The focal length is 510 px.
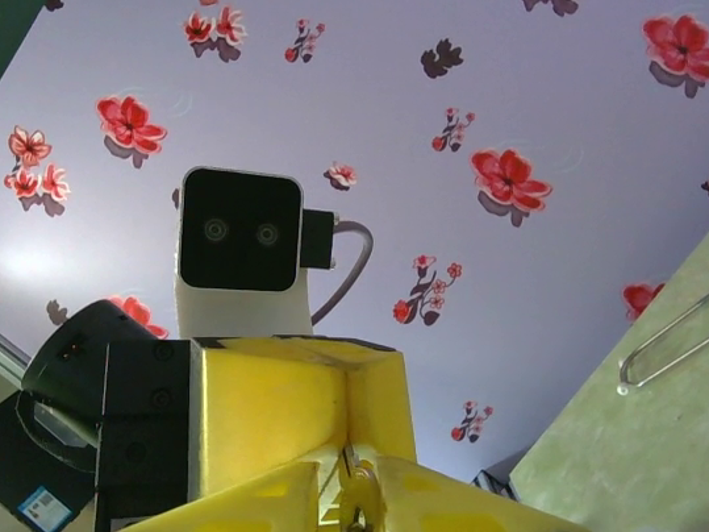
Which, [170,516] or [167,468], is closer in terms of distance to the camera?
[170,516]

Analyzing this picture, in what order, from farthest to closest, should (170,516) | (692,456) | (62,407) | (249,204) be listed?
(692,456)
(62,407)
(249,204)
(170,516)

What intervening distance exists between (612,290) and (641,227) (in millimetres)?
92

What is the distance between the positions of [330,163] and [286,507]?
684 millimetres

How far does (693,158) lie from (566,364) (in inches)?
12.58

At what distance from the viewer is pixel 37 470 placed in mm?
770

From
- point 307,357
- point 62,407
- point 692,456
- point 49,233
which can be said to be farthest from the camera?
point 49,233

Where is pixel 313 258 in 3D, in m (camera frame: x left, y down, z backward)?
(0.015, -0.003, -0.190)

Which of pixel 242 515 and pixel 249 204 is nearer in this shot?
pixel 242 515

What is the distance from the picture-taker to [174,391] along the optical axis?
15.6 cm

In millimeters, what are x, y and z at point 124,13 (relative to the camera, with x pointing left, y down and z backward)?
(334, -365, -736)

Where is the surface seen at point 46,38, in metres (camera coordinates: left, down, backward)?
(0.455, -0.336, -0.744)

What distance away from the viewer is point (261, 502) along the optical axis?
0.238 feet

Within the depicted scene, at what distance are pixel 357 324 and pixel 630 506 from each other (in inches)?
15.64

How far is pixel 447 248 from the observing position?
723 mm

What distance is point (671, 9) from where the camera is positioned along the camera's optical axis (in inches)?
27.12

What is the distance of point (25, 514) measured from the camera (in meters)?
0.73

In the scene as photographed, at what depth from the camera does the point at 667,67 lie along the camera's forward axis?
2.271ft

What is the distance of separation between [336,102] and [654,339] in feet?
1.63

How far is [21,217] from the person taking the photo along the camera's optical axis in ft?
2.48

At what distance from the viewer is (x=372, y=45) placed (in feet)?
2.36

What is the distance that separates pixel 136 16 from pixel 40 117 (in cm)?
20.8

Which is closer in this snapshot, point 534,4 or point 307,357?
point 307,357
